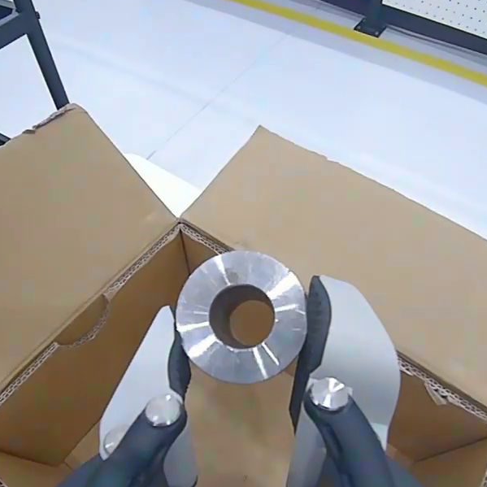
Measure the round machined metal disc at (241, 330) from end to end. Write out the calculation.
True span ≈ 3.6 cm
Opposite edges: (241, 251), (241, 383)
Apparent span = 383 − 251 = 132 px
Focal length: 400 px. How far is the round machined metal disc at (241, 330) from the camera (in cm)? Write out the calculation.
Depth = focal length × true span ÷ apparent span = 400 × 3.6 ÷ 132 = 10.9 cm
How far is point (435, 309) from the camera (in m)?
0.296
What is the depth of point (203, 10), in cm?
203.4
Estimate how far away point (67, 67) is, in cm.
175.1
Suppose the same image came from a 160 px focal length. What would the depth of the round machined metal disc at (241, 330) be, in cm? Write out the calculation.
Depth = focal length × true span ÷ apparent span = 160 × 3.6 ÷ 132 = 4.4 cm
